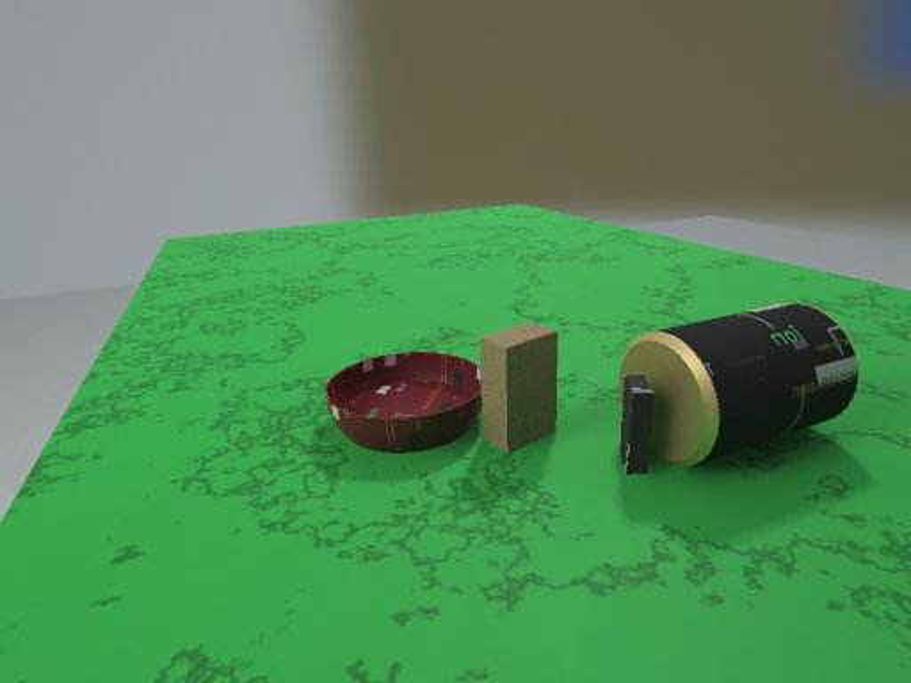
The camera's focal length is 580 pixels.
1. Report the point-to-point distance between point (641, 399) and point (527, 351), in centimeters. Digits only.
6.6
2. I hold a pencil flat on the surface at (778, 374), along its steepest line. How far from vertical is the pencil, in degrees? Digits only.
29
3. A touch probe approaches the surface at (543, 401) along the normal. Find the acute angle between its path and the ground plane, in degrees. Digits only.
0
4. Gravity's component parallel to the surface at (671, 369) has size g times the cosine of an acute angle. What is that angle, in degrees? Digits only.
0
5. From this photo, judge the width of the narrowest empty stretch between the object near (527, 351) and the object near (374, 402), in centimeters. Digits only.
0.5
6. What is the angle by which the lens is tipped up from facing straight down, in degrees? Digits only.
70
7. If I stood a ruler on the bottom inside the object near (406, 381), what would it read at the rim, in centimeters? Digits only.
2.1
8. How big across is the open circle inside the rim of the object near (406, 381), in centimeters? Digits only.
10.1
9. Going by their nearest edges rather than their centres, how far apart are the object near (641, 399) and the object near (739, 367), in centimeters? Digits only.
0.4
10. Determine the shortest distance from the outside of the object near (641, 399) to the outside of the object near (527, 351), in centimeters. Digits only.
4.3
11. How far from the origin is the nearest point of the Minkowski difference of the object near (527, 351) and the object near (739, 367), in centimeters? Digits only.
3.6
